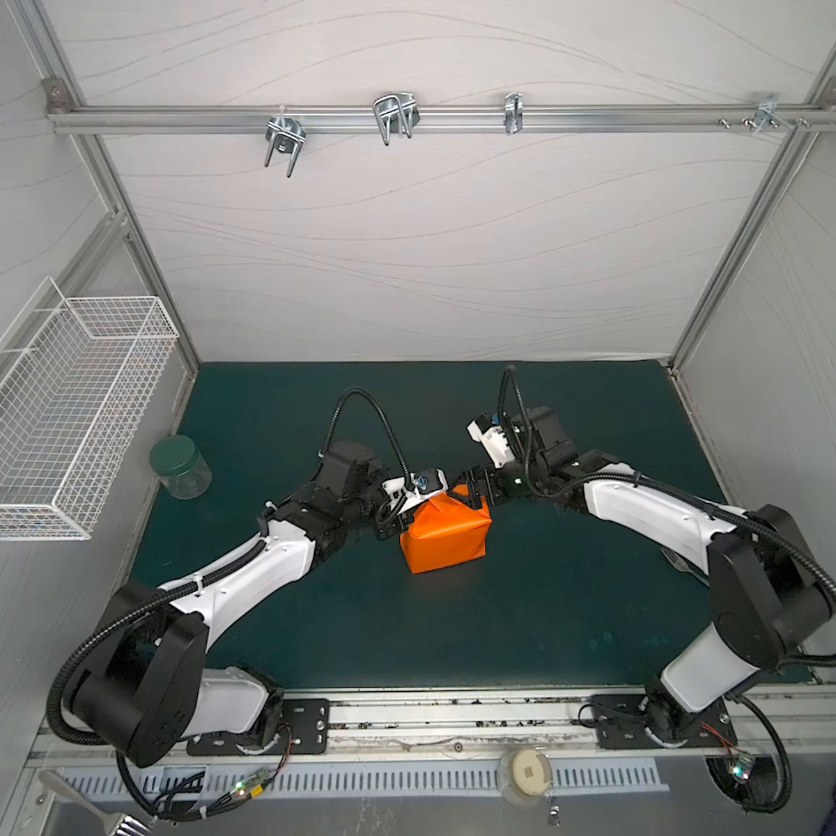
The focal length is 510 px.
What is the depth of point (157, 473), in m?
0.94
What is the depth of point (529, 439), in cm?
72.2
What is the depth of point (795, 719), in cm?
77.4
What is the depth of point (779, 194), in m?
0.93
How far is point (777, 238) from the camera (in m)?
0.95
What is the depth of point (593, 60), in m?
0.79
